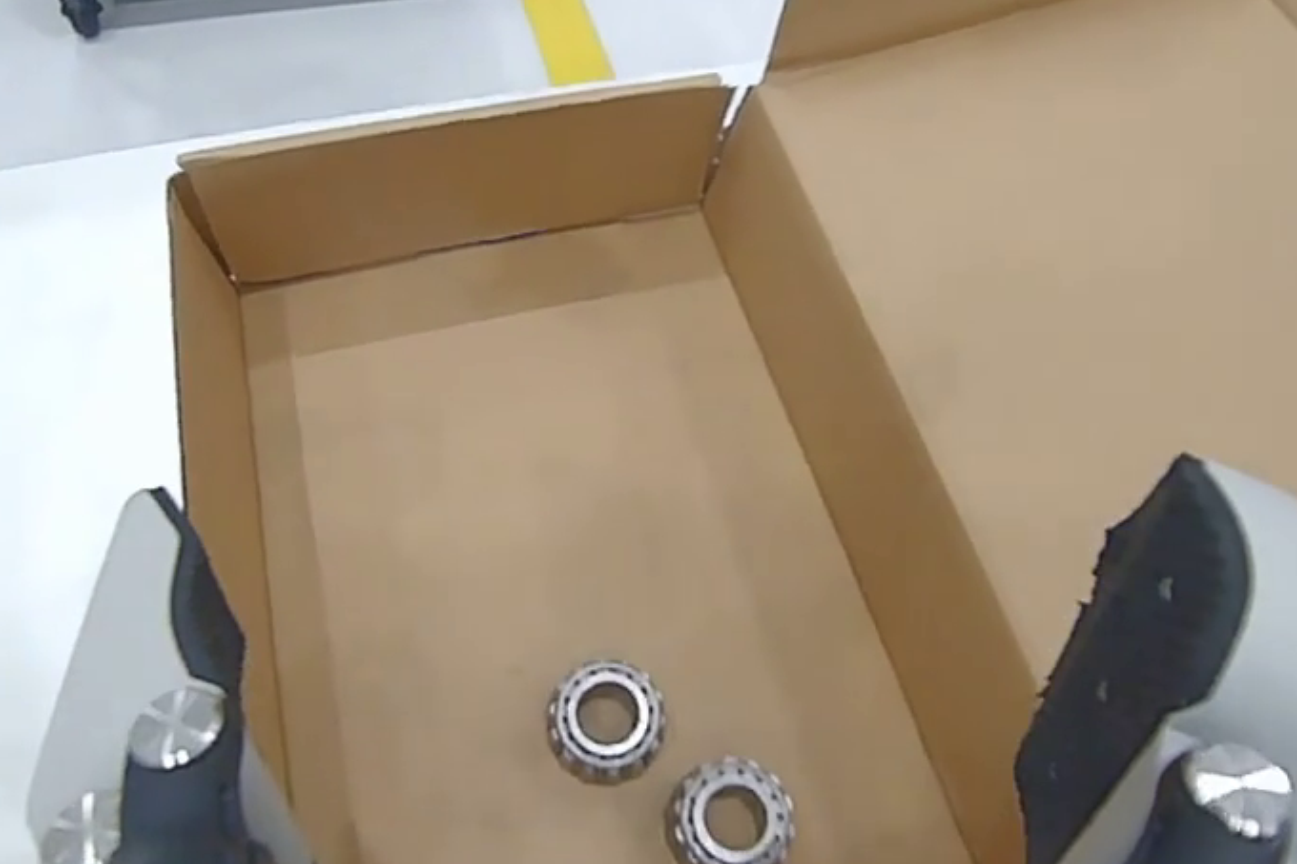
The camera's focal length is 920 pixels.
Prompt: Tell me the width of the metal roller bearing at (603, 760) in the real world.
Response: approx. 3.6 cm

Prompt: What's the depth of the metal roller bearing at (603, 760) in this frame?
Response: approx. 28.0 cm

